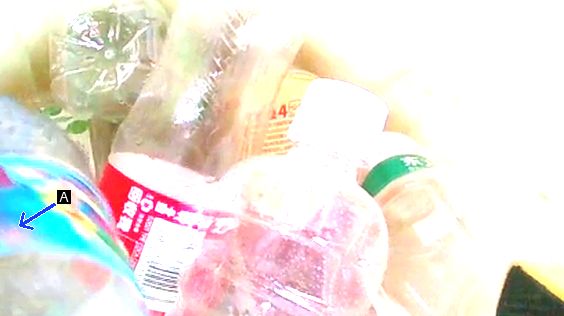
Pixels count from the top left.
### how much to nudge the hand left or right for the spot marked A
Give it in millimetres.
52mm to the left.

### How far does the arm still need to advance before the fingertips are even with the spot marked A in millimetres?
36mm.

